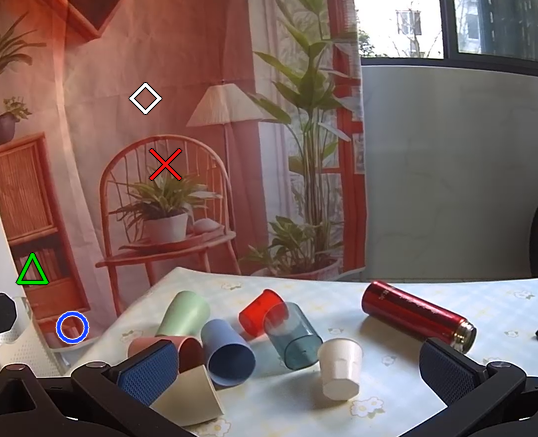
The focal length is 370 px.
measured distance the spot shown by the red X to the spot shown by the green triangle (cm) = 53.2
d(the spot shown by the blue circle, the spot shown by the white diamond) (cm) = 75.6
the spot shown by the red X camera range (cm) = 106.6
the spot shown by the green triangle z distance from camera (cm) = 97.6
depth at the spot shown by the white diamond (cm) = 98.8
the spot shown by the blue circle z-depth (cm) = 106.7
